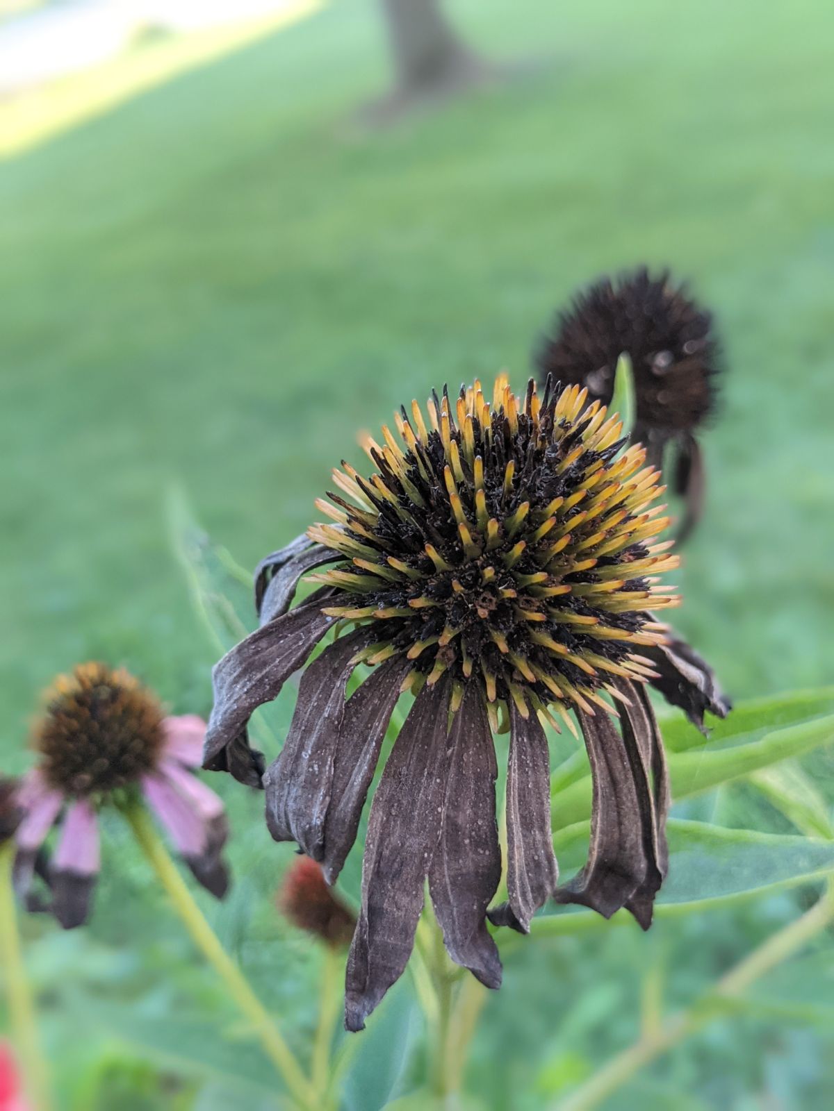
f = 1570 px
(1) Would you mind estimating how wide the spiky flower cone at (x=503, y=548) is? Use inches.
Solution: Maybe 1.5 in.
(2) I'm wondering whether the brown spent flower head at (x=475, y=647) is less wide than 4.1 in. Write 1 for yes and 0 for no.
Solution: 1
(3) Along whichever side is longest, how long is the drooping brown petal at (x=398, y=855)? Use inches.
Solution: I make the drooping brown petal at (x=398, y=855) about 1.3 in.
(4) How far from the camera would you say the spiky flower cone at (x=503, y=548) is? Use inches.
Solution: It's about 6.3 in away.
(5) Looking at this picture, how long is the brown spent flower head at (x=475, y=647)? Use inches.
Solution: 2.6 in or so.
